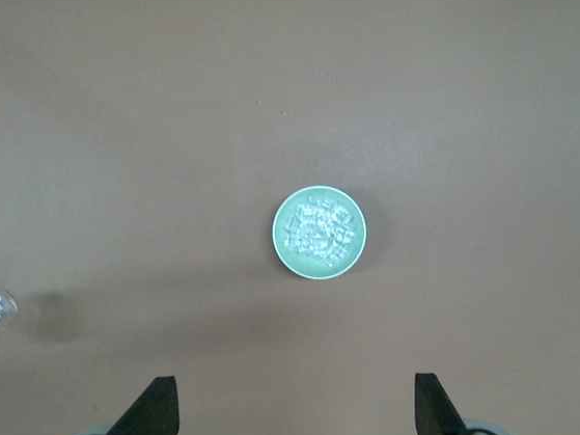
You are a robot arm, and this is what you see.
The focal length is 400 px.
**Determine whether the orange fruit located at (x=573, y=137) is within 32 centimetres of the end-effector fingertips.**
not found

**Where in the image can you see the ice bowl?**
(x=319, y=233)

